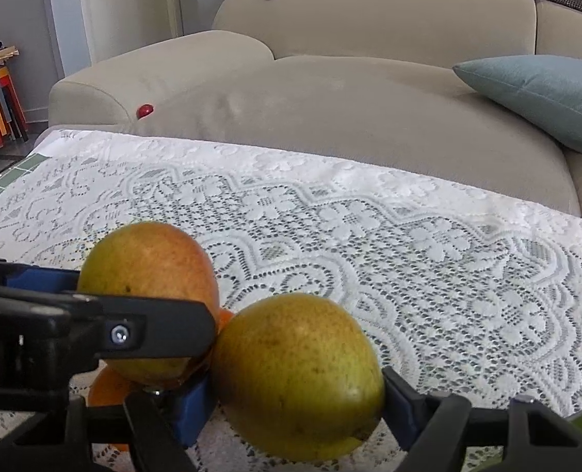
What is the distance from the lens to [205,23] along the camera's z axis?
1394 mm

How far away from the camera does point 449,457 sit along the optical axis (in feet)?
0.193

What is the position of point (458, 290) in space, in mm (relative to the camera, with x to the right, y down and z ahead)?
(112, 34, 240)

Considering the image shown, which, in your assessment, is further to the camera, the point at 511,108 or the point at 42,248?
the point at 511,108

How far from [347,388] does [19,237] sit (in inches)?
15.21

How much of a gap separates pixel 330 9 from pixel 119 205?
0.937 m

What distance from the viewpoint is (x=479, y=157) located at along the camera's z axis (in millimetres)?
420

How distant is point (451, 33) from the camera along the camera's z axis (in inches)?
34.35

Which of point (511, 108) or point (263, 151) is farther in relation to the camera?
point (511, 108)

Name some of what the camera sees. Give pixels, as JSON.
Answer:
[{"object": "lace cloth", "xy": [459, 265]}]

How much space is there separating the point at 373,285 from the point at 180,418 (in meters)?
0.178

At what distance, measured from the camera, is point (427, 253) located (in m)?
0.273

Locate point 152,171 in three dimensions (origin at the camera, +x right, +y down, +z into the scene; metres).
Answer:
(-0.156, -0.075, 0.417)

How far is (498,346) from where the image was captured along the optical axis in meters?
0.199

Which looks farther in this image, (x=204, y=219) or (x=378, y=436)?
(x=204, y=219)

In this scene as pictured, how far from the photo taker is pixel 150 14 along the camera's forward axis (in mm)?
2362

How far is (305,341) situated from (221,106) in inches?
22.21

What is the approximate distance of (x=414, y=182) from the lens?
362 millimetres
